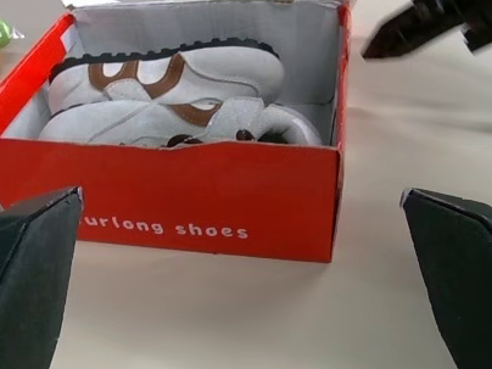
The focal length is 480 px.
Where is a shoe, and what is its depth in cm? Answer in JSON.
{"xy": [219, 70], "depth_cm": 30.6}
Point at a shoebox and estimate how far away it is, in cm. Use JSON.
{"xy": [257, 199], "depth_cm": 22.8}
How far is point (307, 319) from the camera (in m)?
0.23
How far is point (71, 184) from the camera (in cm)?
25.2
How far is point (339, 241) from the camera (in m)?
0.26
